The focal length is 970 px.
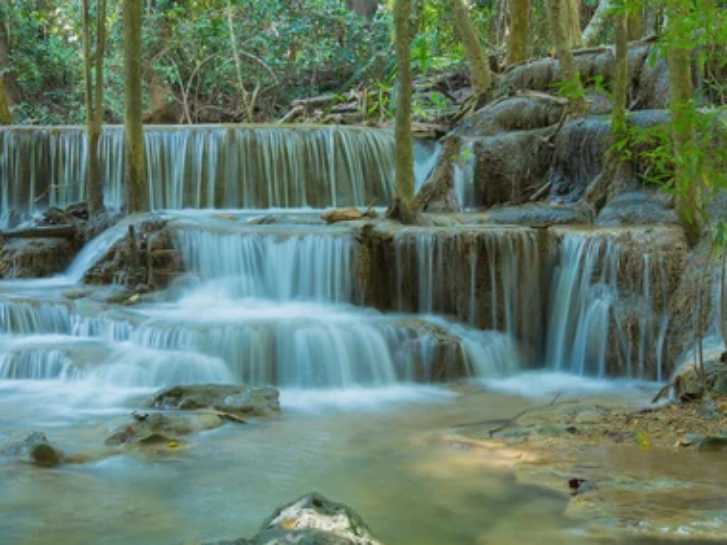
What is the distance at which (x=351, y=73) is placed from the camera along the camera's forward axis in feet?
70.0

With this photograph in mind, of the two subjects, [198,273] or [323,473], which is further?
[198,273]

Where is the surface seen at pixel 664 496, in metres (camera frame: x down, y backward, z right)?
(1.08, -4.74, 1.45)

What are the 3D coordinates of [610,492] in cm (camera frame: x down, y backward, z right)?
(109, -484, 122)

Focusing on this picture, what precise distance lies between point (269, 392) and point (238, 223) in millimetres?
4522

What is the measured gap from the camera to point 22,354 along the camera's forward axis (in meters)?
8.53

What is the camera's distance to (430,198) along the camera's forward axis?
1327 centimetres

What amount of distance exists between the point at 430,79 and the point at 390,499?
15.0m

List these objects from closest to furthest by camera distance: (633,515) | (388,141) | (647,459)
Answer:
(633,515), (647,459), (388,141)

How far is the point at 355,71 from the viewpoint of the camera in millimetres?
20689

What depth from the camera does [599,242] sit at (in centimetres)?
941

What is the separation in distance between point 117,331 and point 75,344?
45 centimetres

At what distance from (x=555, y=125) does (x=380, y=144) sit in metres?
2.87

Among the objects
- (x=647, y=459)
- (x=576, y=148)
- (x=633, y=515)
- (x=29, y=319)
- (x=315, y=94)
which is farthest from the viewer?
(x=315, y=94)

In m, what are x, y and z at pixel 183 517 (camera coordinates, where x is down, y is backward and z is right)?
(1.20, -4.66, -0.88)

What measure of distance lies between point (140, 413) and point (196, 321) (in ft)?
8.11

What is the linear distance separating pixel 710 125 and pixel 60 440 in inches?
181

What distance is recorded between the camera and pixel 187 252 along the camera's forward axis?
10.8m

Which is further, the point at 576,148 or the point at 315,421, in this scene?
the point at 576,148

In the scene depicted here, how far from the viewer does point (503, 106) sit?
14.7 meters

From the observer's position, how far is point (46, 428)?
6747 millimetres

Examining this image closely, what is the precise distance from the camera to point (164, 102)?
67.9 ft

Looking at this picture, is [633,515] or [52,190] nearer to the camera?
[633,515]
